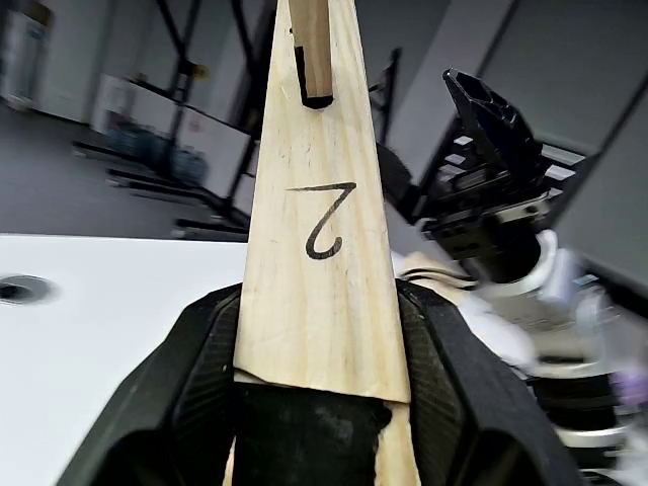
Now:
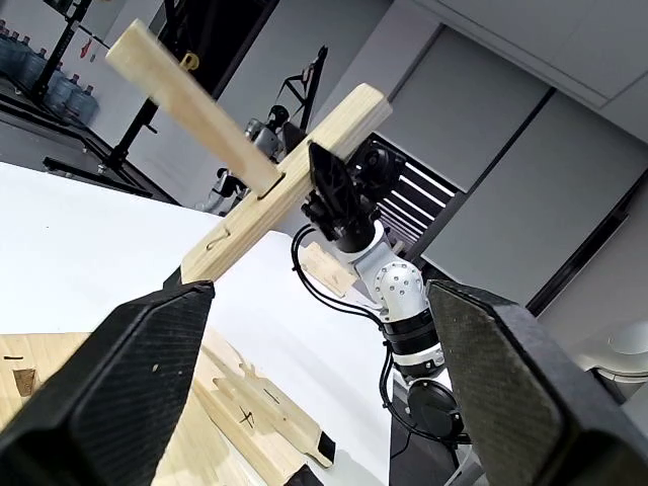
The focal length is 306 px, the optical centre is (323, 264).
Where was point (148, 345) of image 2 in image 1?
on the gripper
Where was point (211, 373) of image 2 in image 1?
hidden
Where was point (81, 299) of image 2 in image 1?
hidden
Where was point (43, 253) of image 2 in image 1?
hidden
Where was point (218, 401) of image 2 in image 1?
hidden
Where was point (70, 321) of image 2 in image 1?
hidden
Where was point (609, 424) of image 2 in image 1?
on the gripper
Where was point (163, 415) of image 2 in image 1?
on the gripper
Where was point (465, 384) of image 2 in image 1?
on the gripper
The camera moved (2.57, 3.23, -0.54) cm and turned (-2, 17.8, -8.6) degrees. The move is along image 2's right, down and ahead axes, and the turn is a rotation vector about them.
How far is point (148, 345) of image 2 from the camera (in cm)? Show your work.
Match in image 1: it moves with the camera, so can't triangulate
Depth ≈ 6.4 cm
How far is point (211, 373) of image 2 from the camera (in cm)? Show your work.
Match in image 1: hidden, so can't triangulate
Depth ≈ 32.0 cm
